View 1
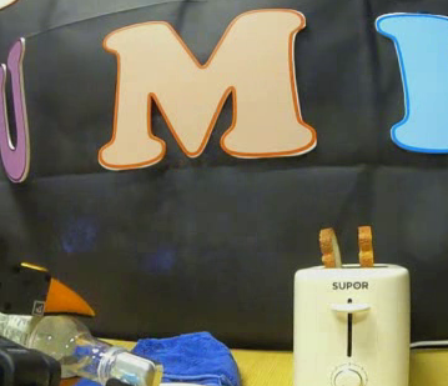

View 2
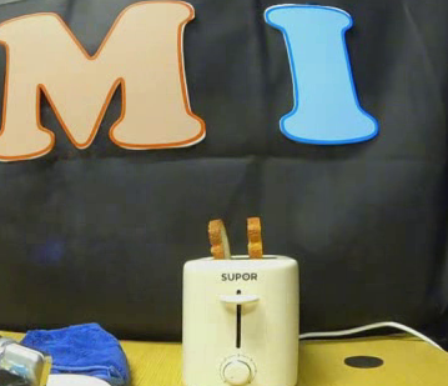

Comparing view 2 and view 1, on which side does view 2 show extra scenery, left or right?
right

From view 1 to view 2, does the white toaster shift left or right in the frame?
left

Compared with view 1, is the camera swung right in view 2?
yes

